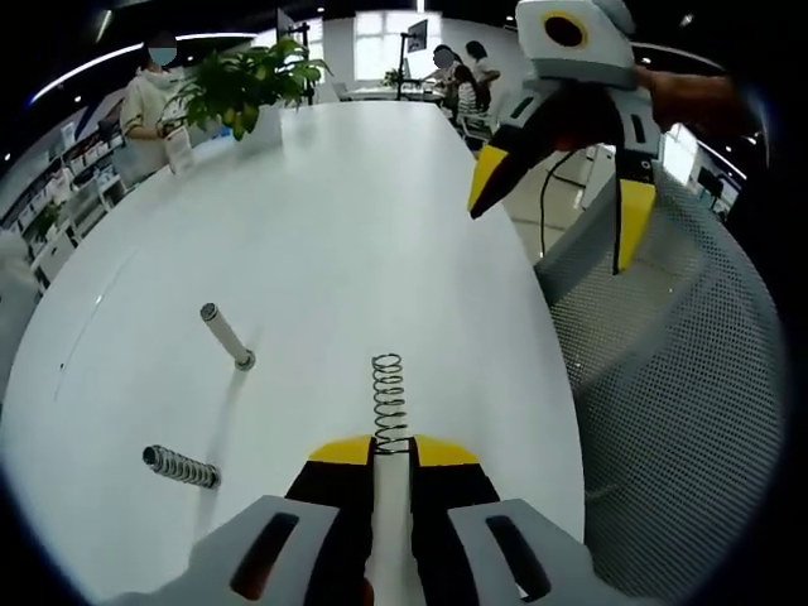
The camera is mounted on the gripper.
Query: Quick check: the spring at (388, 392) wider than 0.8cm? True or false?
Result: True
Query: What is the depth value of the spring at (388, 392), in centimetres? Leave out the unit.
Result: 16.3
